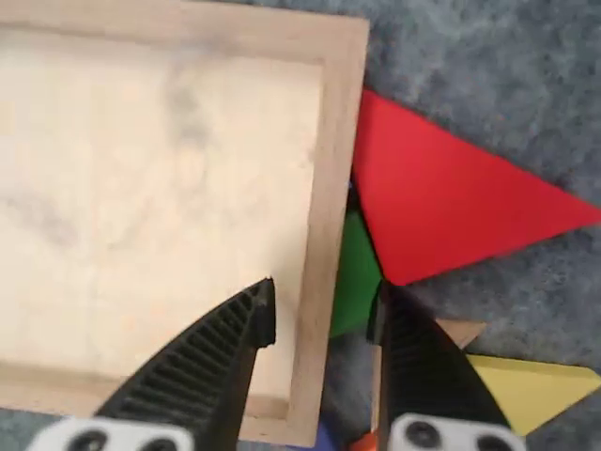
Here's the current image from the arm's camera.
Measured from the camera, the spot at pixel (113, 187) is 13.5 cm away.
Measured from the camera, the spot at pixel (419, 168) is 13.1 cm away.
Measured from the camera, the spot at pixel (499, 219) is 13.4 cm away.
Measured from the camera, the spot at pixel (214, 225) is 13.8 cm away.
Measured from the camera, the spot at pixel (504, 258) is 14.1 cm away.
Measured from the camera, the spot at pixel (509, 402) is 15.5 cm away.
